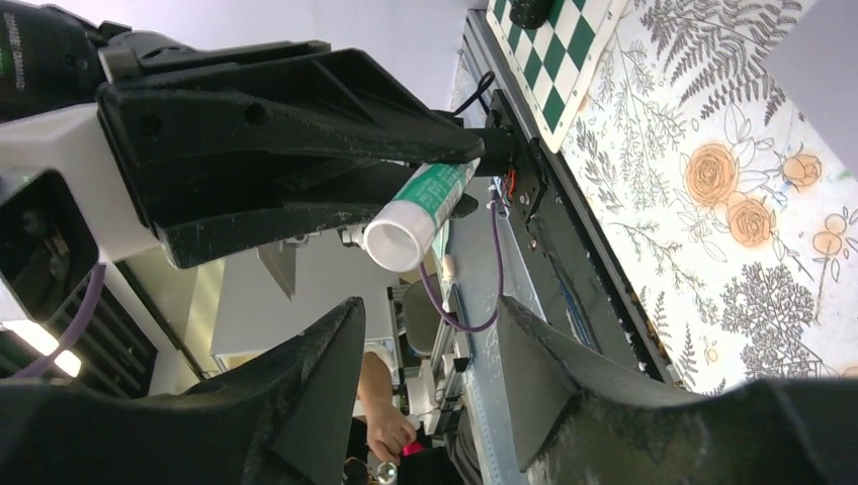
**How much do the fingers need to go left or right to get in line with the glue stick near (401,231)? No need to be exact.**
About 9 millimetres to the left.

**Would moving the gripper 20 millimetres in its pointing direction leave it still before the glue stick near (401,231)? Return a boolean.**
false

